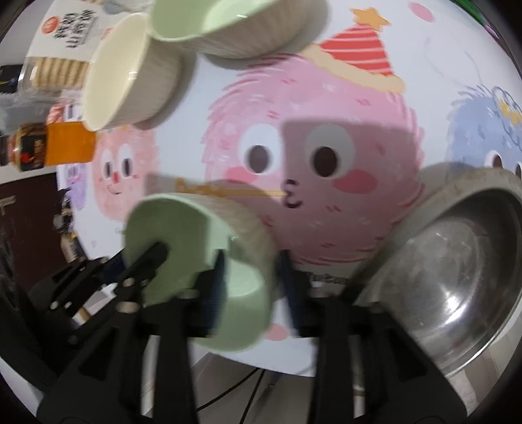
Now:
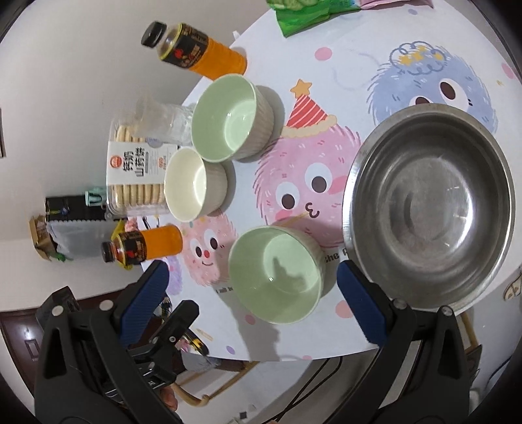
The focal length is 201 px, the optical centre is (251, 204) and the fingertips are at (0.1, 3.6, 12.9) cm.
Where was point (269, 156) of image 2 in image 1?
[263, 72]
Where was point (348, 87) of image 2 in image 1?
[436, 67]
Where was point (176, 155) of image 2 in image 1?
[121, 24]
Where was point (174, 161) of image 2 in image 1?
[116, 33]
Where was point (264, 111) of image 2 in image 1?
[296, 4]
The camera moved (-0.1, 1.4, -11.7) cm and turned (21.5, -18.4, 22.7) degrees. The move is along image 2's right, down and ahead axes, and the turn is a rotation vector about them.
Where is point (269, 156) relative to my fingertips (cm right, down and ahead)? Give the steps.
Match in image 1: (263, 72)
Lens distortion: too large to triangulate
Estimated depth ≈ 26.4 cm
Right of the camera ≈ 2.4 cm
Down from the camera ≈ -6.5 cm
From the fingertips = (right, down, depth) − fingertips = (2.4, -6.5, 26.4) − (0.1, 3.6, 12.9) = (2.3, -10.1, 13.5) cm
Would closing now pinch that exact spot? no
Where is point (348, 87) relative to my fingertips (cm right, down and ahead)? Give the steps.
Match in image 1: (436, 67)
Lens distortion: too large to triangulate
Estimated depth ≈ 18.9 cm
Right of the camera ≈ 11.5 cm
Down from the camera ≈ -13.9 cm
From the fingertips = (right, down, depth) − fingertips = (11.5, -13.9, 18.9) − (0.1, 3.6, 12.9) = (11.4, -17.5, 6.0) cm
Would closing now pinch that exact spot? no
